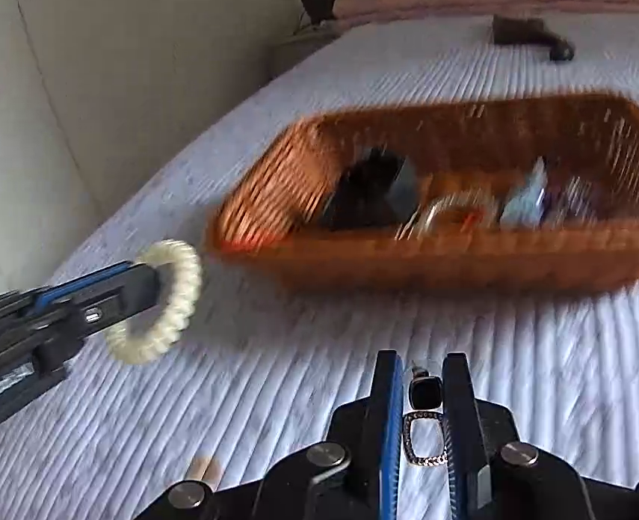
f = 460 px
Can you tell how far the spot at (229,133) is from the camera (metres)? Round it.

It's 0.62 m away.

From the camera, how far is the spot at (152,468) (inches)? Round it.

Close to 9 in.

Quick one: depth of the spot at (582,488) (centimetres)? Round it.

Around 6 cm.

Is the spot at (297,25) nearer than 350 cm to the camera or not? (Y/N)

Y

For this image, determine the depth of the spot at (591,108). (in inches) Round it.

Around 11 in.

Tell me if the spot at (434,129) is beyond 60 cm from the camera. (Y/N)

N

